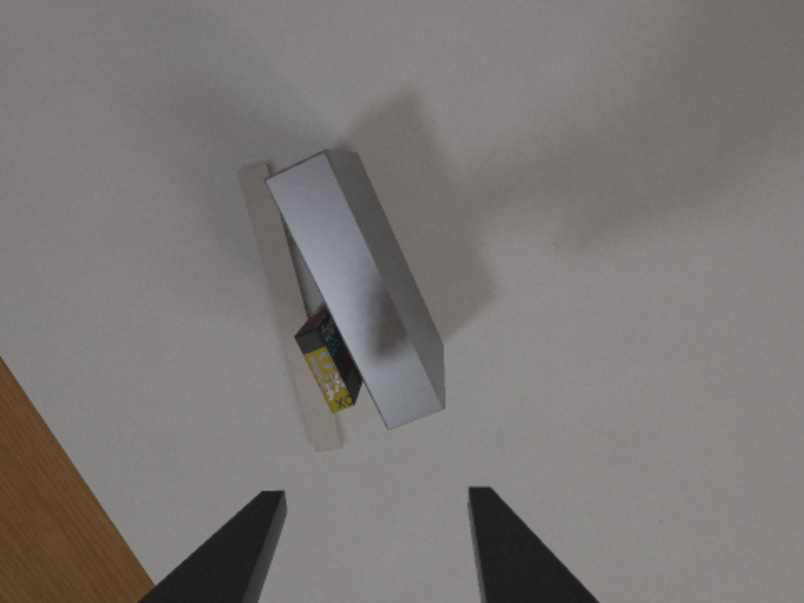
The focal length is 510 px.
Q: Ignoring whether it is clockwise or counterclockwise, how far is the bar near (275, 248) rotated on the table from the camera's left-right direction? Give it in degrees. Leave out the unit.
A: 78
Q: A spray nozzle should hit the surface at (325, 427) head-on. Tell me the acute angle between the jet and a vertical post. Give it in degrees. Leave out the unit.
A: 1
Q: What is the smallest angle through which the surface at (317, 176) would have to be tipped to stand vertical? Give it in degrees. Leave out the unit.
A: 90
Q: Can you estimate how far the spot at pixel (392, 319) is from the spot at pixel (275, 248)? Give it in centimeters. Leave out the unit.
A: 7.6
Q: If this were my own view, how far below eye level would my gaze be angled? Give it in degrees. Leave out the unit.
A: 74
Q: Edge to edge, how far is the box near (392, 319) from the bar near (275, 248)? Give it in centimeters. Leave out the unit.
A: 1.5
